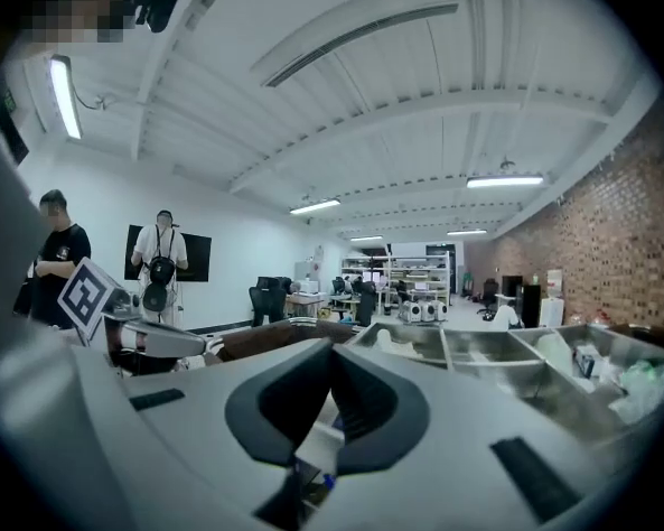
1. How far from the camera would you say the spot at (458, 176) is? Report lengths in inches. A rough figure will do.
87 inches
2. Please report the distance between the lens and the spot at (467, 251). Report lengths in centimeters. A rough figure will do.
399 centimeters
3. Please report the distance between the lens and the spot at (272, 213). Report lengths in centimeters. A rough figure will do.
378 centimeters
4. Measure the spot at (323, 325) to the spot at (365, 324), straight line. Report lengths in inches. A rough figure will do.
66 inches
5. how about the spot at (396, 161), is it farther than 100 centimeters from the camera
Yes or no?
yes
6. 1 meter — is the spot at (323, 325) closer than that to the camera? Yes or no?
yes
